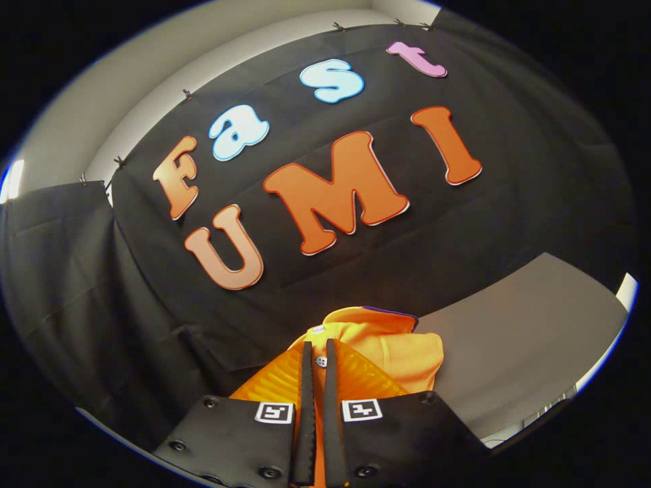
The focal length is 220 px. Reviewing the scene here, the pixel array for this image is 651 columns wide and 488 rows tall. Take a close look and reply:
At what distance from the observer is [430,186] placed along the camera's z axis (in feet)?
1.928

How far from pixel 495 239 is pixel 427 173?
365 mm

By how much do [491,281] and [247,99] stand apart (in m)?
1.164

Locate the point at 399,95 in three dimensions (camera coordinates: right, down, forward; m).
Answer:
(0.254, -0.570, 0.530)

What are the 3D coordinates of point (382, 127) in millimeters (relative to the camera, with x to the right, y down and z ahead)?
(176, -408, 562)

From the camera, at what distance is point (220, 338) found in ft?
2.477

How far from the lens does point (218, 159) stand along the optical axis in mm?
624

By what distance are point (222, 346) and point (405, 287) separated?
0.780 meters

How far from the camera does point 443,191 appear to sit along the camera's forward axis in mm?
586

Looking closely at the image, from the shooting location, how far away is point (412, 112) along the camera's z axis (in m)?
0.540

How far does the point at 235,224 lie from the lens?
2.136 ft

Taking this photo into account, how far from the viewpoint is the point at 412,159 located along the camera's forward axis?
576 mm

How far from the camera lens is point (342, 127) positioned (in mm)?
572

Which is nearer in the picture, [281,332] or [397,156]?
[397,156]

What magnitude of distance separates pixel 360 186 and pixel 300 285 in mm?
391
